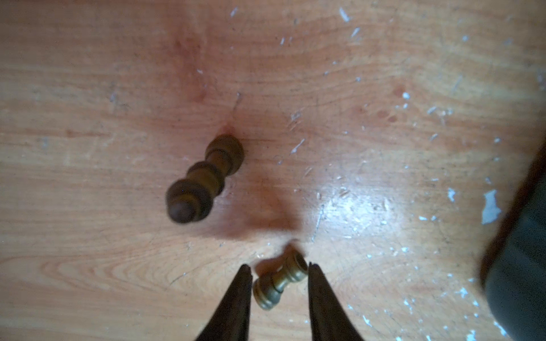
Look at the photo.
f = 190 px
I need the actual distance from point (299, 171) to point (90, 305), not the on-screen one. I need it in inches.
That's roughly 6.4 in.
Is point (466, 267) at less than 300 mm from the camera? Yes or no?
Yes
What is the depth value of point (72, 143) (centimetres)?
The depth is 9.3 cm.
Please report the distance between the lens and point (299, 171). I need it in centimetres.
9.7 cm, roughly.
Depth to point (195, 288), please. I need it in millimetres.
About 122 mm from the camera.
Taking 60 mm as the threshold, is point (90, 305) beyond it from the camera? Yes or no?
Yes
